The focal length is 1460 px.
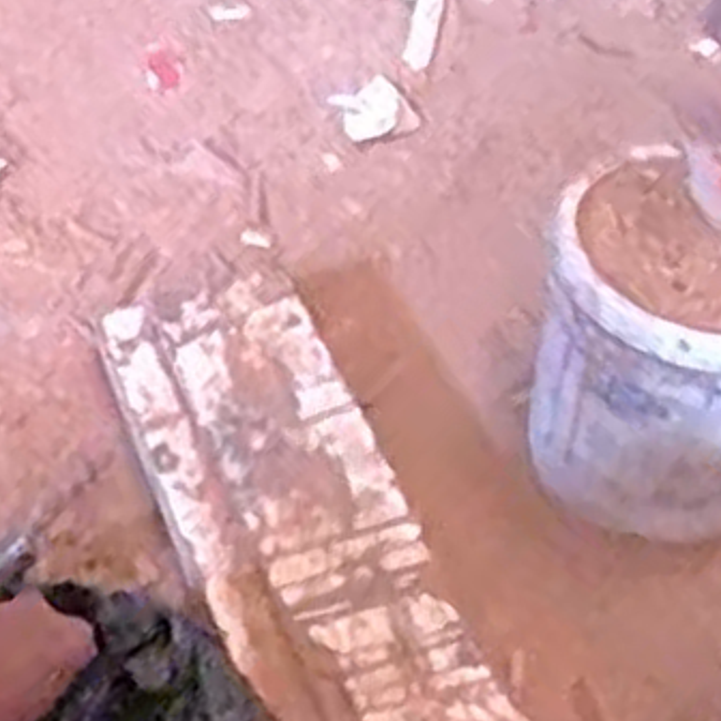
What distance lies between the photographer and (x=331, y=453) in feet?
3.019

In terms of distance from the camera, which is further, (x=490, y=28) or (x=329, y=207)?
(x=490, y=28)

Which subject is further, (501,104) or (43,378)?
(501,104)

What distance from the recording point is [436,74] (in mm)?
1372

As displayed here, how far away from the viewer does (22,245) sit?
3.694ft

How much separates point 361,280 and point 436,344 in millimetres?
86

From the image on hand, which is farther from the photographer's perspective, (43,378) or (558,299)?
(43,378)

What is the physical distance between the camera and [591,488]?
940 mm

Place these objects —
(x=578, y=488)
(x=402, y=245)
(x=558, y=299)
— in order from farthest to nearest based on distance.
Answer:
(x=402, y=245) > (x=578, y=488) > (x=558, y=299)

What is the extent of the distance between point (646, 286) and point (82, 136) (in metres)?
0.599

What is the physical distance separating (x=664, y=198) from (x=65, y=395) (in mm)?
427

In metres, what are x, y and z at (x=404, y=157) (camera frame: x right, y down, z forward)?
(0.038, -0.177, 1.265)

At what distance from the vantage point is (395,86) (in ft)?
4.379

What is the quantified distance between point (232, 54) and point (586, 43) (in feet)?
1.180

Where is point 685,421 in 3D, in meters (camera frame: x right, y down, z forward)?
(0.193, 0.037, 0.858)

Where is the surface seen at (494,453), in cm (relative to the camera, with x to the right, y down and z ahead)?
(9.3, 6.4, 100.9)

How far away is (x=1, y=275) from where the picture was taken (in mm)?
1103

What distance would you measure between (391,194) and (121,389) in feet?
1.134

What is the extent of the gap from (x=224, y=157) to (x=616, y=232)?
1.471ft

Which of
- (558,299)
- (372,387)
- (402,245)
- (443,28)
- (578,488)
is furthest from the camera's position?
(443,28)

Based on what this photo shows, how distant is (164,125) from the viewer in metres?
1.263

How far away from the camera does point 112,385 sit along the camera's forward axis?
0.997 meters

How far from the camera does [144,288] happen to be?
3.481 feet
